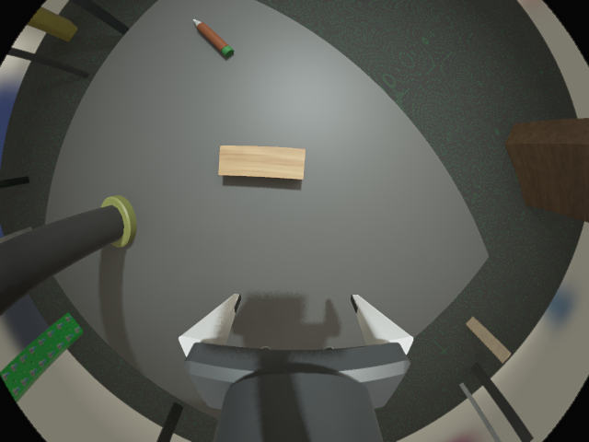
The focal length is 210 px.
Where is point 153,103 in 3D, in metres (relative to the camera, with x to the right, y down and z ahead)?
(-0.223, -0.185, 0.235)

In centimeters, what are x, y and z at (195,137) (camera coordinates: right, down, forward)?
(-13.9, -11.7, 25.1)

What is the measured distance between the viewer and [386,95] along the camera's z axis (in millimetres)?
238

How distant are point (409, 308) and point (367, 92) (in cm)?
36.8

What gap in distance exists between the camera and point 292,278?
298 millimetres

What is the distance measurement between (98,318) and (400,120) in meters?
0.81

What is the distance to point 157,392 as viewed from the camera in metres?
1.38

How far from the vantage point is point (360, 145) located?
25.6 centimetres

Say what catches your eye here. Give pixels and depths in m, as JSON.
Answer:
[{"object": "block", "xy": [261, 161], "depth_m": 0.233}, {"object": "marker", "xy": [214, 39], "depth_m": 0.202}]

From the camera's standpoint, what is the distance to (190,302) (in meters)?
0.31

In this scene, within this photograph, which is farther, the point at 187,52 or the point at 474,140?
the point at 474,140

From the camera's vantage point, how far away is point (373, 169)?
0.26 m

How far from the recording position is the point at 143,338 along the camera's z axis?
33.9 centimetres

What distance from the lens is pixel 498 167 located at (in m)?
0.88

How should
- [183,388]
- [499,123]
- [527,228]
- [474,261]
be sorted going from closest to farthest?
[474,261] → [183,388] → [499,123] → [527,228]

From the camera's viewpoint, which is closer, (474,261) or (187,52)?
(187,52)

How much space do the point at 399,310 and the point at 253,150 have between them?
13.90 inches

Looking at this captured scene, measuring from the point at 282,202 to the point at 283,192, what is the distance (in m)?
0.01
